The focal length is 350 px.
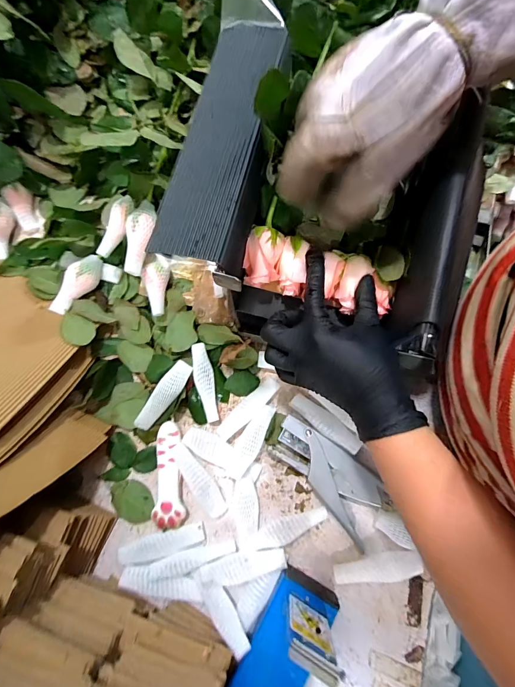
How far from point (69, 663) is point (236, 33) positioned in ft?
1.693

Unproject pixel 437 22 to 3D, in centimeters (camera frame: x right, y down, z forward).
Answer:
(10.1, -18.0, 19.1)

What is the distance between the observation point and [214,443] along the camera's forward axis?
402 millimetres

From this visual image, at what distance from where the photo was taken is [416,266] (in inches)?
11.15

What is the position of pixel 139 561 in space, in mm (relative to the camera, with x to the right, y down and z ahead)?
(-124, 231, 385)

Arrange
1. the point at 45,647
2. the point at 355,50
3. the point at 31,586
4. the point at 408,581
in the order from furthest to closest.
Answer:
1. the point at 408,581
2. the point at 31,586
3. the point at 45,647
4. the point at 355,50

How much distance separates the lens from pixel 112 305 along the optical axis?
0.446 metres

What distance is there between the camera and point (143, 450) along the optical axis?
42.0 cm

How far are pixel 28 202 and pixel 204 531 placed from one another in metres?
0.477

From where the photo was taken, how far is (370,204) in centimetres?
24.4

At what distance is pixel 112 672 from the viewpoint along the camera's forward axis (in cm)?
27.9

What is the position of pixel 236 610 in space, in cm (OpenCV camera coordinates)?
(-2.0, 27.2, 36.5)

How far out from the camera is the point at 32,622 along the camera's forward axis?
304mm

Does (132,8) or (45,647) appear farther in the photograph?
(132,8)

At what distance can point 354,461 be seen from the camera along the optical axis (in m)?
0.377

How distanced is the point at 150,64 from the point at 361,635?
0.704 m

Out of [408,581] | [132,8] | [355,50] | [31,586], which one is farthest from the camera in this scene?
[132,8]

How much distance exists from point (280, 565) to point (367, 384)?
229 mm

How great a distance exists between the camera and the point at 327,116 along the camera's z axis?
0.208 meters

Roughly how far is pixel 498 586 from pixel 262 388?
27.2cm

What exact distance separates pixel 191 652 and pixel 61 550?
0.150 meters

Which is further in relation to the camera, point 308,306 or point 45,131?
point 45,131

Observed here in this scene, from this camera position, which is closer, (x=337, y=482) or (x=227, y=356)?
(x=337, y=482)
